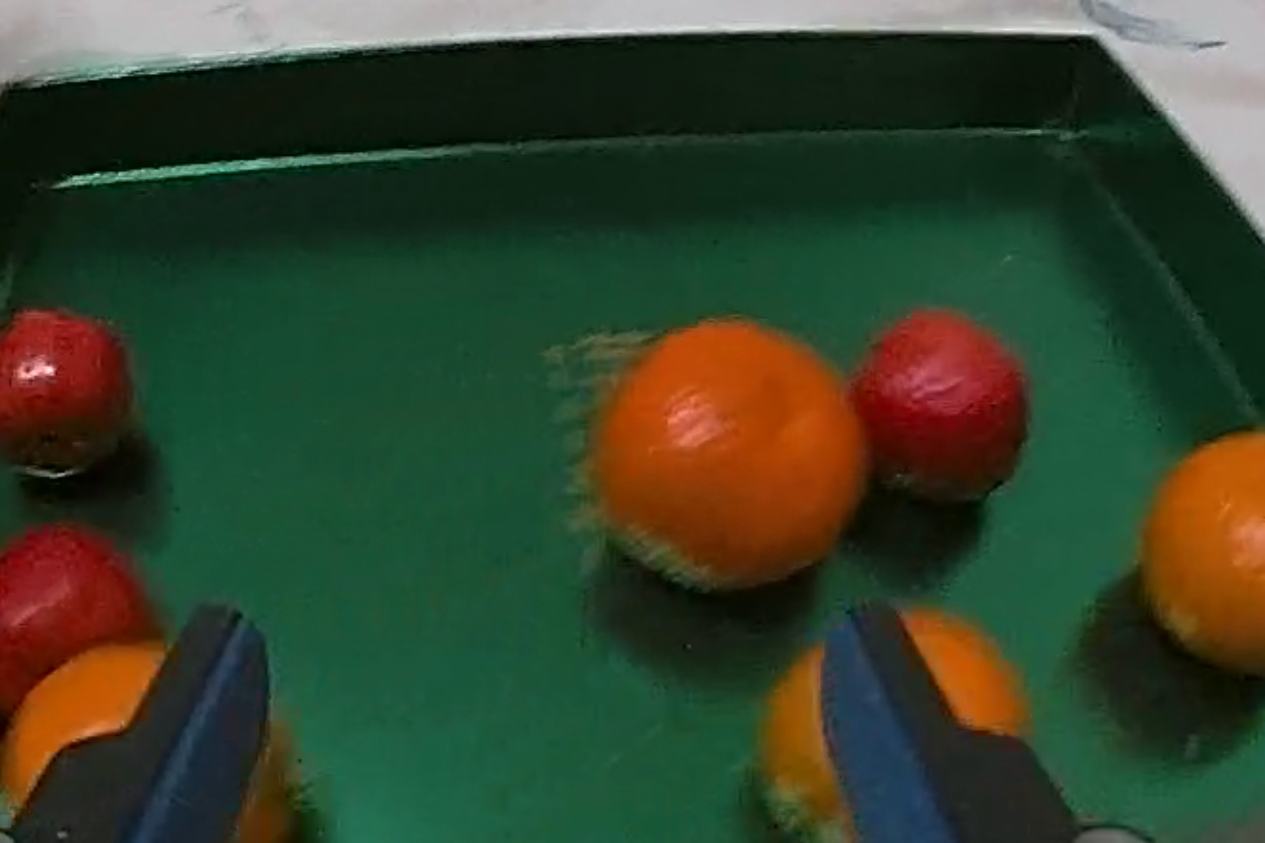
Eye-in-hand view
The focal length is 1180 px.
Q: Look at the big orange seen at (729, 451). Is the green tray seen at (380, 277) farther from the camera than that, or closer? Format: JSON
A: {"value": "farther"}
Q: Is the big orange seen at (729, 451) too wide for fingers limited to a 2 centimeters opening? Format: JSON
A: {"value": true}
Q: The green tray seen at (380, 277) stays where it is. Does the big orange seen at (729, 451) need to be moved left or right to reach it? Format: JSON
A: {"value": "left"}
Q: To land on the big orange seen at (729, 451), should the green tray seen at (380, 277) move up or down on screen? Format: JSON
A: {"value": "down"}
